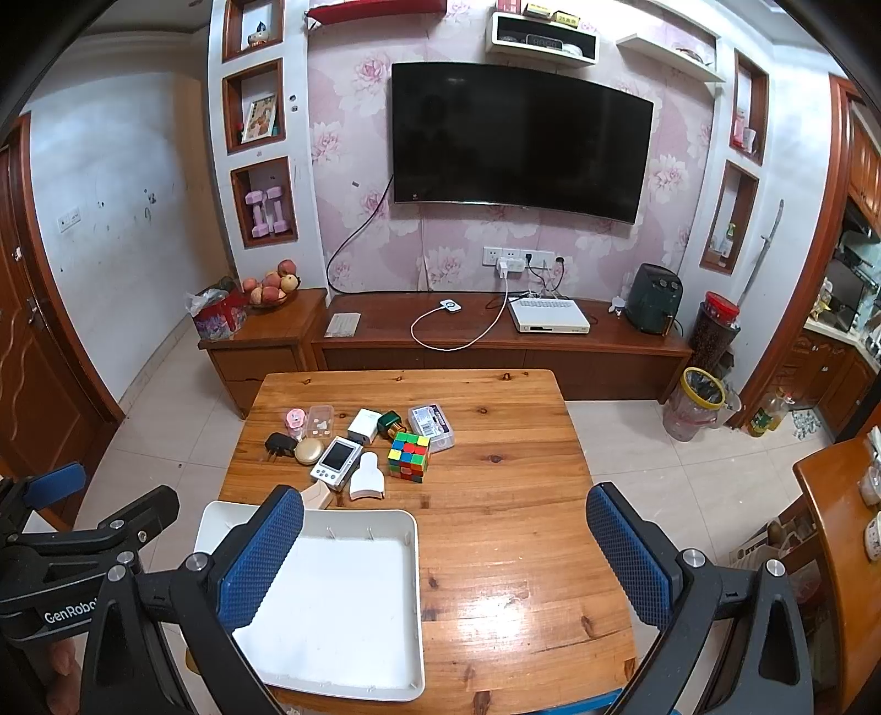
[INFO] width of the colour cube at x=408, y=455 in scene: 0.06 m.
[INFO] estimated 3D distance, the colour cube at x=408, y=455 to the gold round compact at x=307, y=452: 0.18 m.
